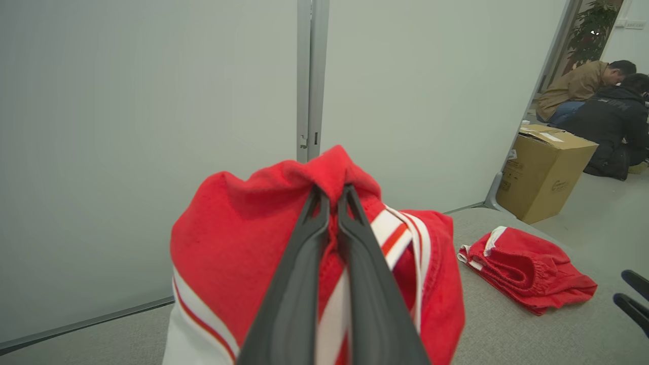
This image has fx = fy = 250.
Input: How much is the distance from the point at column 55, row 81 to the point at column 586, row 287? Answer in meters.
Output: Just about 0.743 m.
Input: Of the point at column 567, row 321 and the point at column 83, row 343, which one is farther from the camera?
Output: The point at column 567, row 321.
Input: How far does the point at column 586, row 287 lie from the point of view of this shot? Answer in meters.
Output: I'd say 0.353 m.
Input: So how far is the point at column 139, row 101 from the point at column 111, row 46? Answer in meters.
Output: Around 0.065 m.
